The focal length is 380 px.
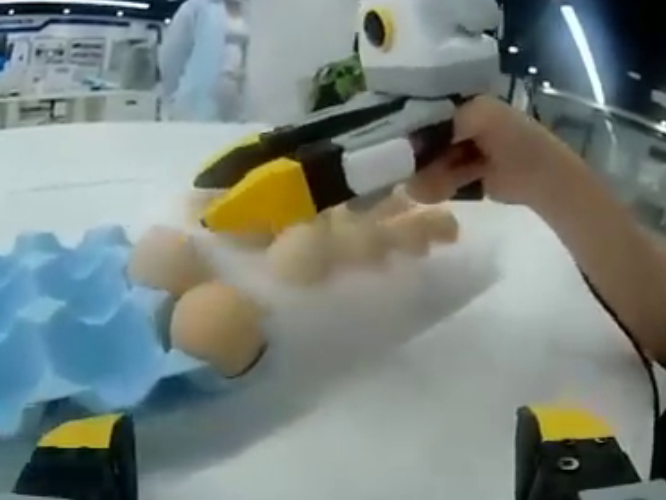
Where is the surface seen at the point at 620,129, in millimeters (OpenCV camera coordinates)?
(4375, -1770, 4310)

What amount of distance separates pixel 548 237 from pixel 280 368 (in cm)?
50.2

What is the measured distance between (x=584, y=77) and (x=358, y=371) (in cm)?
587.5

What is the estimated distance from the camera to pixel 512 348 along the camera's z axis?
222mm

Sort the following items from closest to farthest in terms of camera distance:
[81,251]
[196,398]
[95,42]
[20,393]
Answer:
1. [20,393]
2. [196,398]
3. [81,251]
4. [95,42]

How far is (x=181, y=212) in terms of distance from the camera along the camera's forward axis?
0.829 ft

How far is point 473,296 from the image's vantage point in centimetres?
28.4

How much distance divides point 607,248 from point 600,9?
4515 mm

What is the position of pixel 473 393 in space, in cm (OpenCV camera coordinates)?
(7.3, 7.4, 17.7)

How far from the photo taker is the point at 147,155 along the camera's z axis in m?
0.562

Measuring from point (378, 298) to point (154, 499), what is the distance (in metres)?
0.182

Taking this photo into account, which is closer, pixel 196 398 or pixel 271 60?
pixel 196 398

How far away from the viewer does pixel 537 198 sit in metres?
0.230

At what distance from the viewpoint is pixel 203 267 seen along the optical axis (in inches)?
6.89

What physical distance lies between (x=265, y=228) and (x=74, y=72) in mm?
3406

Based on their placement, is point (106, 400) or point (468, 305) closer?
point (106, 400)

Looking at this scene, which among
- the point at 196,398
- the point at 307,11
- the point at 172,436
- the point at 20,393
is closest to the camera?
the point at 20,393

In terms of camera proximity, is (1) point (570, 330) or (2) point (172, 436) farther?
(1) point (570, 330)

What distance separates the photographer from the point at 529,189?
0.754ft

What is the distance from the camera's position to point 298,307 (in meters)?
0.184

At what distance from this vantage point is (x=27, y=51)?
3830 mm

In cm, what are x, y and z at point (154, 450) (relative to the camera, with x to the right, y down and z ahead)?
(-6.4, 7.4, 11.4)
